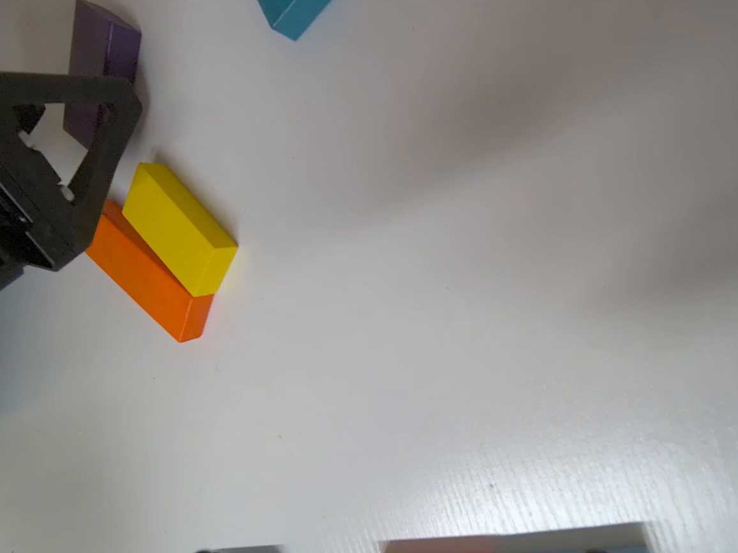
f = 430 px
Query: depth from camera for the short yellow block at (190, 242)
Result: About 0.204 m.
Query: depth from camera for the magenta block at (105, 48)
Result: About 0.198 m.
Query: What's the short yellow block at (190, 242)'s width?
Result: About 0.033 m.
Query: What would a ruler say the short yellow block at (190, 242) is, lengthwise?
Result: About 0.064 m.
